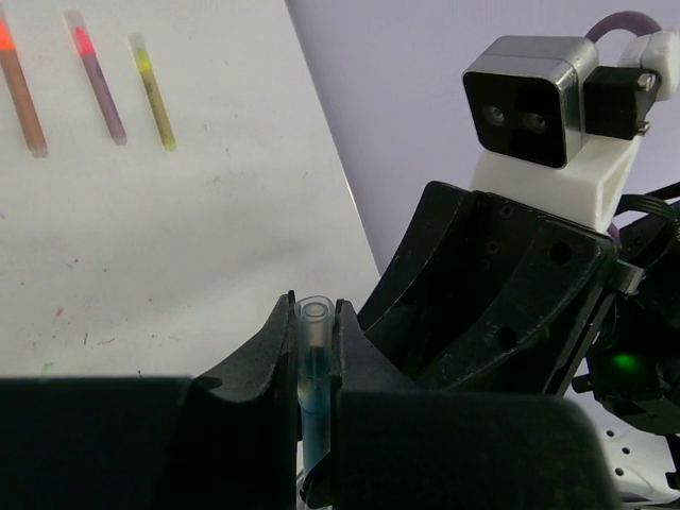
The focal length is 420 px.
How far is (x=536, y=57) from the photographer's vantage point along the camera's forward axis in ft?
0.468

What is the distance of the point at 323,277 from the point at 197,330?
230 millimetres

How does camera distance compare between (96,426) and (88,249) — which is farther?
(88,249)

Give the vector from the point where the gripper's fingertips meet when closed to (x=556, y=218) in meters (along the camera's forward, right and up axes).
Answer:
(0.006, 0.088, 0.032)

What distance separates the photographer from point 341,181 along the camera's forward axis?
2.332ft

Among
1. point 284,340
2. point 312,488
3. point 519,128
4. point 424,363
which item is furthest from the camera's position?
point 424,363

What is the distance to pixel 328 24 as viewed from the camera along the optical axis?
74.5 cm

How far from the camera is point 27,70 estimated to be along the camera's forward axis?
32.6 centimetres

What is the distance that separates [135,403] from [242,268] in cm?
44.4

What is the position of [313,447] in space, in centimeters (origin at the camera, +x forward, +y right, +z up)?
(12.8, -0.8, -5.9)

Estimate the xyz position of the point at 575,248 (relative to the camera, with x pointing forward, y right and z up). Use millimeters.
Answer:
(131, 75, 3)

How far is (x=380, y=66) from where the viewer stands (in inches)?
28.23

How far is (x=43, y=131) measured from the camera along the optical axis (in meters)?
0.324

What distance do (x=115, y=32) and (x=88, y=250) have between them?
0.227 meters

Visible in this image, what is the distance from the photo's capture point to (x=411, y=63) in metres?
0.692

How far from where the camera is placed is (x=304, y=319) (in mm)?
124

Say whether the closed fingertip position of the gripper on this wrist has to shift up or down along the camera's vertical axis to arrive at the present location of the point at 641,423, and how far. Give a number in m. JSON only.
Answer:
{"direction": "down", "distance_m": 0.077}

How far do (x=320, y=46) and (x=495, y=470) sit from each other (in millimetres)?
837

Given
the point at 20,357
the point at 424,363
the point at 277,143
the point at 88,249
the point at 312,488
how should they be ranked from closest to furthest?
the point at 312,488 < the point at 424,363 < the point at 20,357 < the point at 88,249 < the point at 277,143

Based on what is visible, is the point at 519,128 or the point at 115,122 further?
the point at 115,122

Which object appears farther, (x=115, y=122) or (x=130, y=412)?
(x=115, y=122)

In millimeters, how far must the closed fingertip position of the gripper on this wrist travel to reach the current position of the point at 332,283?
459

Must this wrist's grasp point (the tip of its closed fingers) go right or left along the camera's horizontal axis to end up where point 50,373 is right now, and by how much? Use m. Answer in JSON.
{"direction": "left", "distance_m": 0.196}

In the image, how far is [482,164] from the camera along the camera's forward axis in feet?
0.606

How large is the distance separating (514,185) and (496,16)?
0.579 m

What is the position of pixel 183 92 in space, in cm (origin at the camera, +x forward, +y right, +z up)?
(45.8, -17.2, 18.3)

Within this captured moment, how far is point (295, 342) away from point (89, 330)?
0.909 ft
